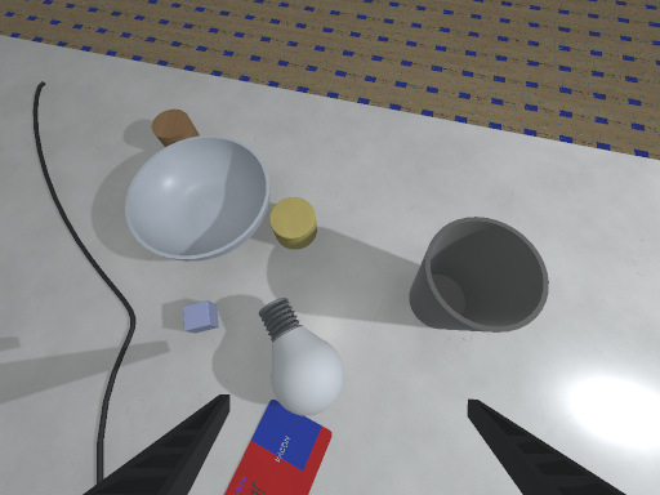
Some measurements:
The sideways correction needed to align the end effector with the card at [281, 455] is 1.6 in left.
The sideways correction needed to align the end effector with the cylinder at [293, 223] is 1.5 in left.
The sideways correction needed to align the end effector with the surface at [558, 389] is 6.8 in right.
The sideways correction needed to align the end effector with the cup at [480, 279] is 4.4 in right.
The sideways correction needed to align the end effector with the cylinder at [173, 126] is 6.3 in left.
The sideways correction needed to align the end effector with the surface at [192, 396] is 4.5 in left.
